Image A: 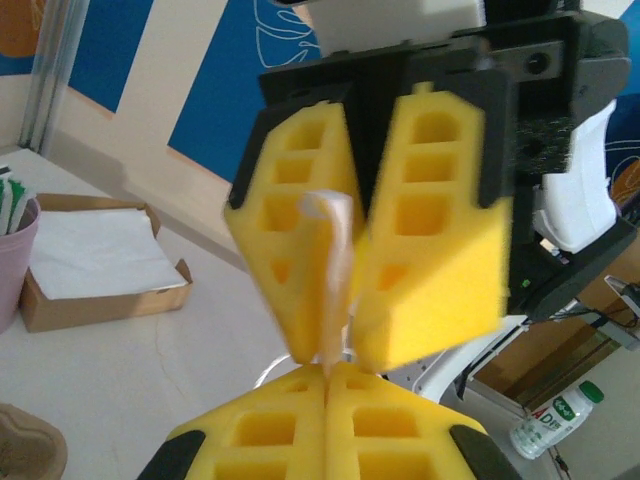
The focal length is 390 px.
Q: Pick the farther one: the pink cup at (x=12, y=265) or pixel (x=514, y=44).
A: The pink cup at (x=12, y=265)
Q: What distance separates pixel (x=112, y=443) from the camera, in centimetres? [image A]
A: Approximately 42.6 centimetres
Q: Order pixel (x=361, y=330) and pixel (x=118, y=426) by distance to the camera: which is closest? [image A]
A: Pixel (x=361, y=330)
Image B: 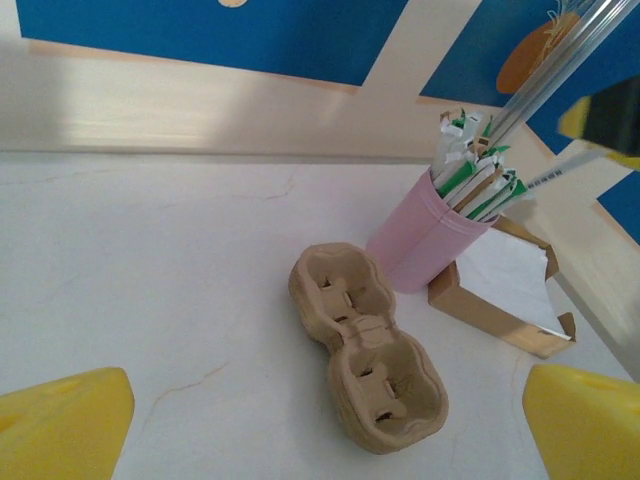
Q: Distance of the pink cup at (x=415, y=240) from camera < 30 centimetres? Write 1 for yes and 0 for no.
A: 0
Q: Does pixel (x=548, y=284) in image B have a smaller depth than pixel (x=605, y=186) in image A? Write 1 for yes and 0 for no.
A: 0
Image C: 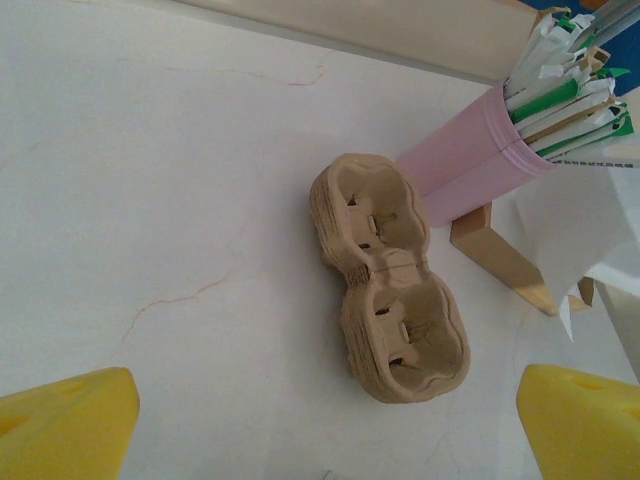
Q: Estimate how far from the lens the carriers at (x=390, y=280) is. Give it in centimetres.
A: Approximately 32.5 centimetres
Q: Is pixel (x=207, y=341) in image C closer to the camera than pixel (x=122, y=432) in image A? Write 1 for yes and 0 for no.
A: 1
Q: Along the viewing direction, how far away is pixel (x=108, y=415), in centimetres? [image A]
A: Approximately 44.6 centimetres
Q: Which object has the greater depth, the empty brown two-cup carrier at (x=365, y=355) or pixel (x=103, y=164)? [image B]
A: Pixel (x=103, y=164)
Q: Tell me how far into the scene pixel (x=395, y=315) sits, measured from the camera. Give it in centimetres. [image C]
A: Approximately 36.7 centimetres
